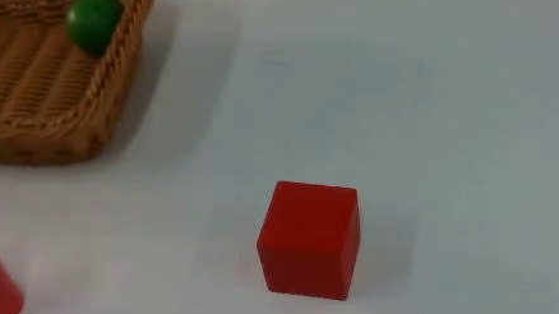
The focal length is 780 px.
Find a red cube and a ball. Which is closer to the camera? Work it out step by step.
Red cube: pixel (309, 239), depth ≈ 42.4 cm
Ball: pixel (95, 19), depth ≈ 55.3 cm
Depths: 42.4 < 55.3
Answer: red cube
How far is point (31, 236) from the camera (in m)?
0.493
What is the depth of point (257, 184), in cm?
51.9
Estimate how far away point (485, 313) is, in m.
0.450
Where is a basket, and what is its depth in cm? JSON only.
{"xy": [133, 27], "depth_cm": 52.6}
